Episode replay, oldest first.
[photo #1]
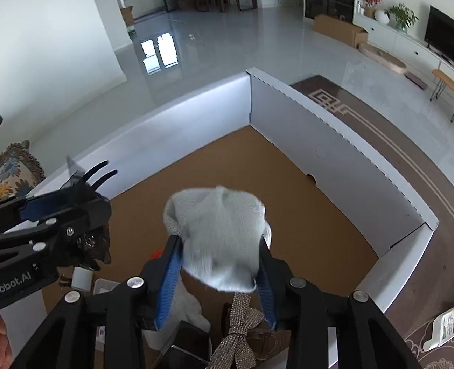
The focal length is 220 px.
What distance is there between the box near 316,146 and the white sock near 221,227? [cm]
about 18.2 centimeters
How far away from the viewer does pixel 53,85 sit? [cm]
about 116.9 centimeters
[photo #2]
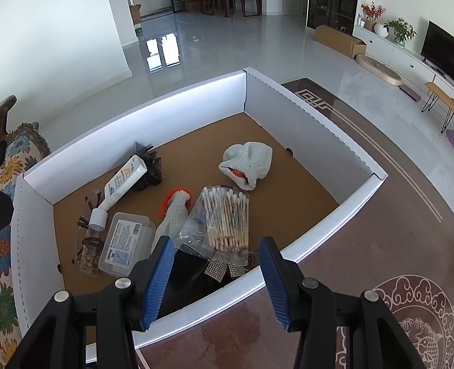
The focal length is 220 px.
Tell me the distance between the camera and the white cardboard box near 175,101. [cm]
about 34.7 centimeters
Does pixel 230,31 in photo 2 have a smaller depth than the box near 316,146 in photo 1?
no
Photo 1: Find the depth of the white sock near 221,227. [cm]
about 11.5 centimeters
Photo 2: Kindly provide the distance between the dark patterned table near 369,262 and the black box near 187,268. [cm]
about 25.8 centimeters
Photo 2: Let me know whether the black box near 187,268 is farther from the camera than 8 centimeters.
yes
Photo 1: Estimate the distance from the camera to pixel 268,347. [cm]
about 17.7 centimeters
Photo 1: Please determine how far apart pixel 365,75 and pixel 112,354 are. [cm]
about 211.4 centimeters
